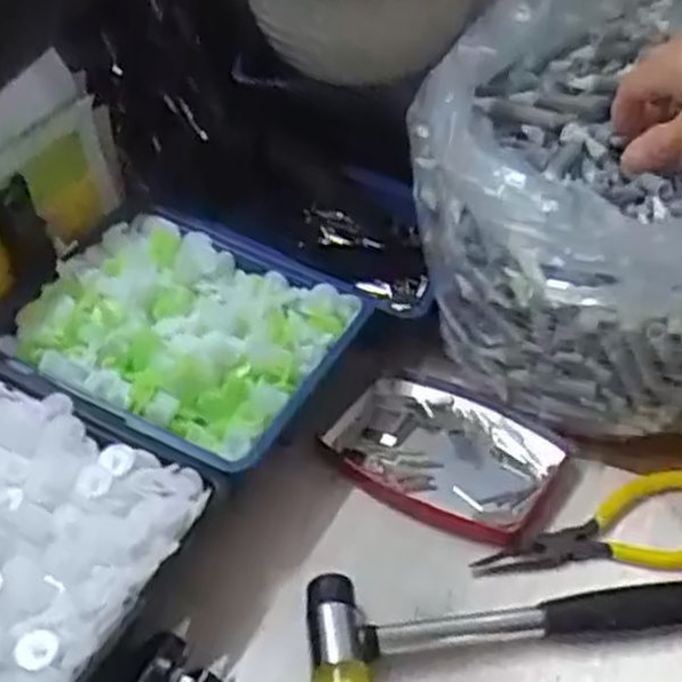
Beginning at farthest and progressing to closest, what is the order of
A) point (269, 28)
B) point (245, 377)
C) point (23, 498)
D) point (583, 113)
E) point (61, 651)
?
point (269, 28) → point (583, 113) → point (245, 377) → point (23, 498) → point (61, 651)

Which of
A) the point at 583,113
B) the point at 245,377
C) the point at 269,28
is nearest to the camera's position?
the point at 245,377

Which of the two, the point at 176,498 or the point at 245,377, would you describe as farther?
the point at 245,377

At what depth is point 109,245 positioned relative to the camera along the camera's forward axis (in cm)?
50.7

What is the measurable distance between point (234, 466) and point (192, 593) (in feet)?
0.21

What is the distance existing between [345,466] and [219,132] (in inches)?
8.65

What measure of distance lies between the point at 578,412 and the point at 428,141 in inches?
6.42

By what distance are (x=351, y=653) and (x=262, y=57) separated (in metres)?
0.37

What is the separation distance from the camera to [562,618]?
0.41m

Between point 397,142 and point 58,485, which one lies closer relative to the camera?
point 58,485

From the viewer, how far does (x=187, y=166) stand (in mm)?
559

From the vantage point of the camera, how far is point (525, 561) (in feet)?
1.43

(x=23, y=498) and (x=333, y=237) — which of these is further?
(x=333, y=237)

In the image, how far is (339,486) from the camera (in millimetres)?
480

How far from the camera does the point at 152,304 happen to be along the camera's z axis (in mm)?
484

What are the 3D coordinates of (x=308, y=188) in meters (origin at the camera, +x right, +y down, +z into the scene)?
(-0.021, -0.099, 0.586)

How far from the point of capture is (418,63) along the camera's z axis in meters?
0.53

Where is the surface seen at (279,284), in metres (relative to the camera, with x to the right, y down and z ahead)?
(-0.035, -0.032, 0.514)

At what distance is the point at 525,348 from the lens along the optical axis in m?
0.46

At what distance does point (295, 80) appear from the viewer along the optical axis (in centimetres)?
58.4

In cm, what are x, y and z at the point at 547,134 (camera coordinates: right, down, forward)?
(11.5, -11.6, 50.5)

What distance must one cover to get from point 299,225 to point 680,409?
0.892 feet

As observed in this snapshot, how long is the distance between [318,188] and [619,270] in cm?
24.8
